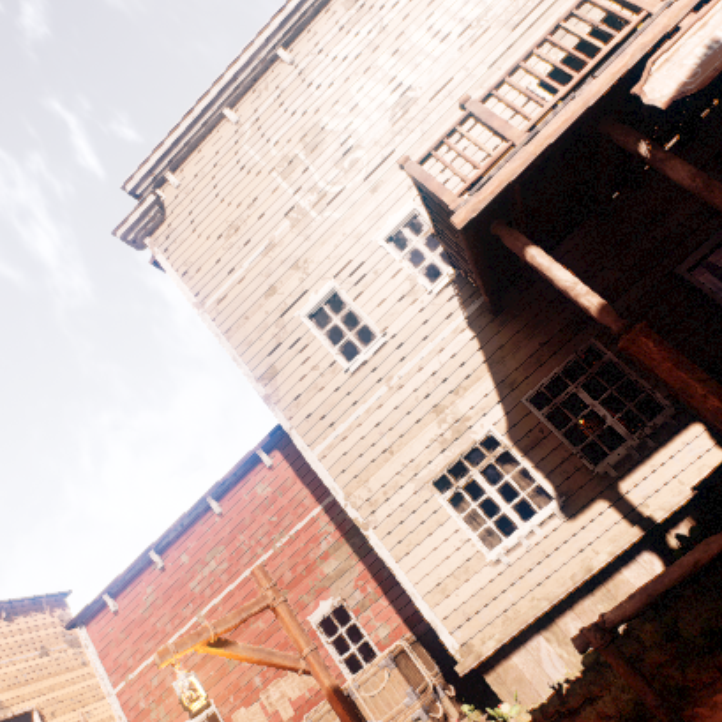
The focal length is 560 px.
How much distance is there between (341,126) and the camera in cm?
1157

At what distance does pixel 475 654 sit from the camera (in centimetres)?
828

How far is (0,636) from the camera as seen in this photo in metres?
18.0

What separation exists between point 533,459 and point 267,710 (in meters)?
8.35

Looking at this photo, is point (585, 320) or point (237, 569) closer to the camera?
point (585, 320)

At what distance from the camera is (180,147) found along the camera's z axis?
41.5ft

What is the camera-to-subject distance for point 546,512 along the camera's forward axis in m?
8.49

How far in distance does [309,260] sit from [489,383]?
13.8 ft

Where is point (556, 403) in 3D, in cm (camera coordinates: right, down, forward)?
(293, 67, 894)

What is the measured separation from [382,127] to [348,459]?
6.40 metres

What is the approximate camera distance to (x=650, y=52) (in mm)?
6457

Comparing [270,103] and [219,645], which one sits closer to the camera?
[219,645]

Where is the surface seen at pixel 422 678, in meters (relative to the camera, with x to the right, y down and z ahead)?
(1.07, 5.75, 10.09)

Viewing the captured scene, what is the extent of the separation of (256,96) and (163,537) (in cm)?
1063

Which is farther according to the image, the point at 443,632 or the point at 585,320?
the point at 585,320

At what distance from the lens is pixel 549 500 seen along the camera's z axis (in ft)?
28.8

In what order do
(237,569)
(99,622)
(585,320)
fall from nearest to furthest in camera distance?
(585,320)
(237,569)
(99,622)

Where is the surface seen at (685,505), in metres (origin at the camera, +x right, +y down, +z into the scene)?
(4.42, 2.02, 8.19)

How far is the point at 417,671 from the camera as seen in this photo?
10.1 m

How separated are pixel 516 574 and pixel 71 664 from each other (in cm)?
1887

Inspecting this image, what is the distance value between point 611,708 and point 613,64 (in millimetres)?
6619

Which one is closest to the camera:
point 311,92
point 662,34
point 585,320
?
point 662,34

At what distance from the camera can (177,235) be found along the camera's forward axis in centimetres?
1230
